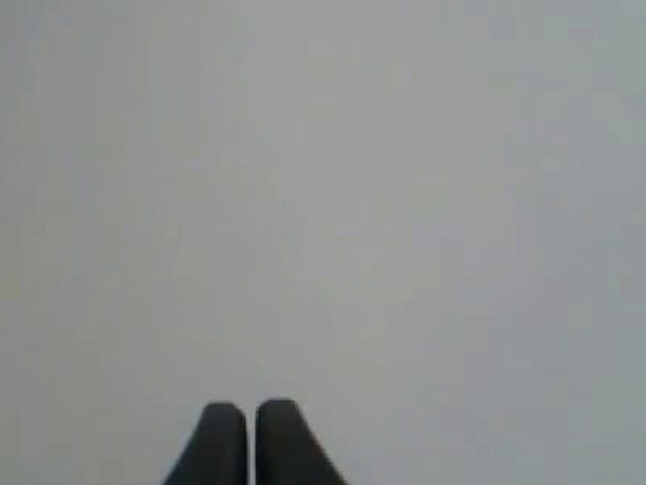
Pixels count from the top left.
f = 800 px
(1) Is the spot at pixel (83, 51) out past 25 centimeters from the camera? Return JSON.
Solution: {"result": true}
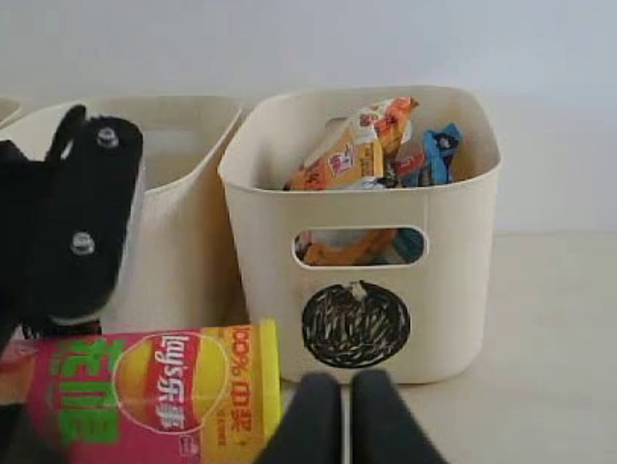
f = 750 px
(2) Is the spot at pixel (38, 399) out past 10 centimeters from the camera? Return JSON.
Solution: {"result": true}
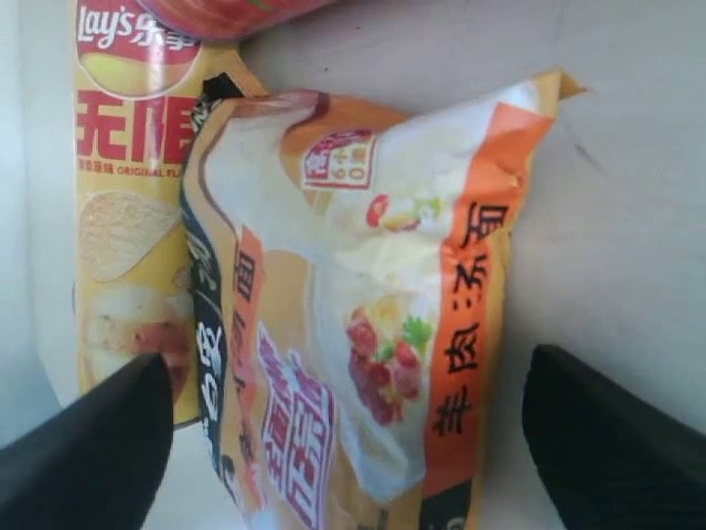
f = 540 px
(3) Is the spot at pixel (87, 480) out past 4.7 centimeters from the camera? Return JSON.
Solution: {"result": true}
